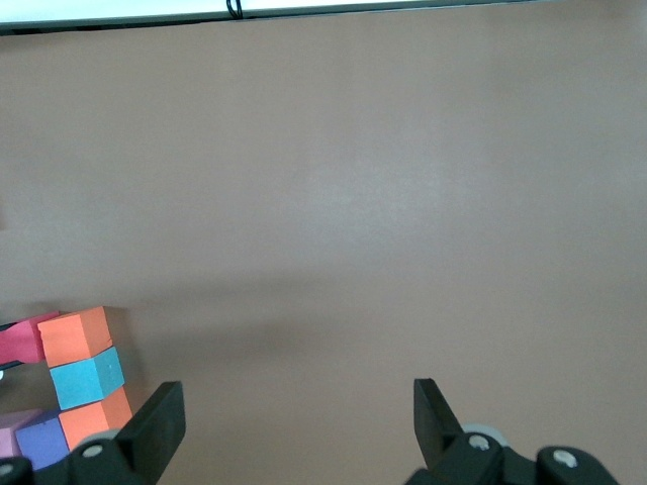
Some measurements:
**Is the blue block at (86, 381) narrow enough to fit in the gripper, which opens to 14 centimetres?**
yes

**where is the orange block at (77, 335) relative to the blue block at (86, 381) in camera left/right, up/down, forward/back terms? I need it in cm.**
1.3 centimetres left, then 6.1 centimetres up, then 0.1 centimetres forward

**To place the cube at (21, 344) at the horizontal centre of the image, should we move it left or right?**
right

